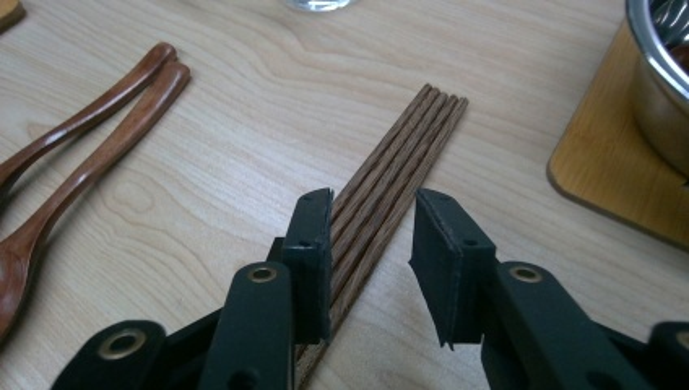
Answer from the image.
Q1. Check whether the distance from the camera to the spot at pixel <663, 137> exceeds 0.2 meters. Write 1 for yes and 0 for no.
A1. 0

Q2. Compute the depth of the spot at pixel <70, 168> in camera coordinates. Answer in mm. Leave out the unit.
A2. 175

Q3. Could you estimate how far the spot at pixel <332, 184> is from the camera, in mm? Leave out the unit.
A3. 157

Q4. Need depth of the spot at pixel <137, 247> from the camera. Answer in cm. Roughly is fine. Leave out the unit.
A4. 15

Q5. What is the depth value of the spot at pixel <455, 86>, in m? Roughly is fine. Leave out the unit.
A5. 0.18

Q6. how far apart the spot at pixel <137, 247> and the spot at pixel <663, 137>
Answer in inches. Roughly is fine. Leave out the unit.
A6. 9

